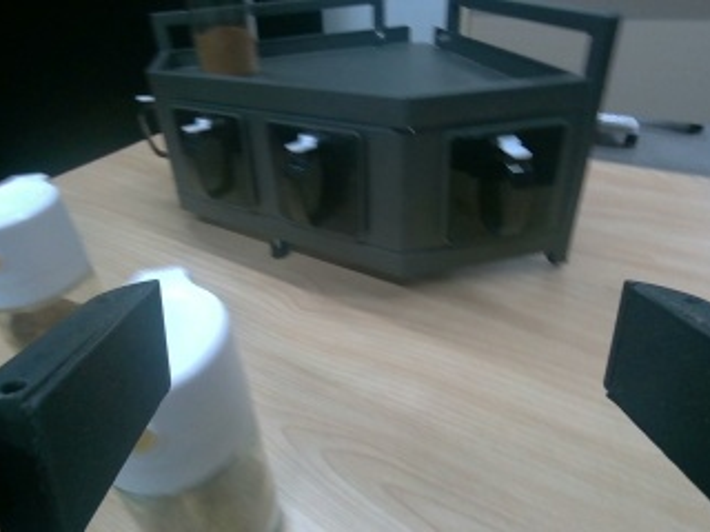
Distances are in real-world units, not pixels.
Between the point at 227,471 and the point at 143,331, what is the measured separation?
112mm

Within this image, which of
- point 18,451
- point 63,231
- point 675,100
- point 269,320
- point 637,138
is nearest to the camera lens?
point 18,451

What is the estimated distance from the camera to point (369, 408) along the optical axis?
0.952ft

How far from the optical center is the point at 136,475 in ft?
0.53

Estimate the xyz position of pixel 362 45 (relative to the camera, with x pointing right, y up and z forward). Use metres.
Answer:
(0.009, 0.267, 0.583)

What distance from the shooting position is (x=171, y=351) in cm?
15.7

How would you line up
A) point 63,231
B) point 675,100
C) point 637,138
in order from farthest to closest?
1. point 637,138
2. point 675,100
3. point 63,231

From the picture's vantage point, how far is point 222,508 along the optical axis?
0.605 feet

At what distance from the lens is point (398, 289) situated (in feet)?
1.27

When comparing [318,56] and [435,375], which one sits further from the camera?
[318,56]

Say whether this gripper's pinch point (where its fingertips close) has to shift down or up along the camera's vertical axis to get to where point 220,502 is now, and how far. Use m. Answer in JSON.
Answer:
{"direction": "down", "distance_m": 0.084}

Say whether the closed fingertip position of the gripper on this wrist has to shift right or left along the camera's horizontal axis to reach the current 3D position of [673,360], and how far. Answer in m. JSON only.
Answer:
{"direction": "right", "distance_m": 0.047}

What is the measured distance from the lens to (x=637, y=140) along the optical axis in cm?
218.9

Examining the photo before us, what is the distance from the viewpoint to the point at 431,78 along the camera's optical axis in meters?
0.43

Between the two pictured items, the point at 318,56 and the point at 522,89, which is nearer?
the point at 522,89

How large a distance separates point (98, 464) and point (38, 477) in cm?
1.2

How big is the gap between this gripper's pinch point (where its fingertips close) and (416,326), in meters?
0.24

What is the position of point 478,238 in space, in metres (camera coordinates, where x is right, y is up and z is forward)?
(0.092, 0.021, 0.362)

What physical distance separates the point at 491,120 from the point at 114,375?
0.29 meters

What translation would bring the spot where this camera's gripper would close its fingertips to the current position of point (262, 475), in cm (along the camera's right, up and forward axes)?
(-4.5, -8.3, 9.2)

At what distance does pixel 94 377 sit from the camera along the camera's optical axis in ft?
0.23

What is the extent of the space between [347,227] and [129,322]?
0.29 metres

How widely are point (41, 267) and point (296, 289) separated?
0.18 meters

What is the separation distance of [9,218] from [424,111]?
24.2 cm

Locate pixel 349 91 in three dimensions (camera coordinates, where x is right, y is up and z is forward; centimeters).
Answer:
(-0.4, 11.6, 32.1)

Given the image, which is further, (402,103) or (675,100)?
(675,100)

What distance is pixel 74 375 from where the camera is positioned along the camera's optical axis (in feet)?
0.21
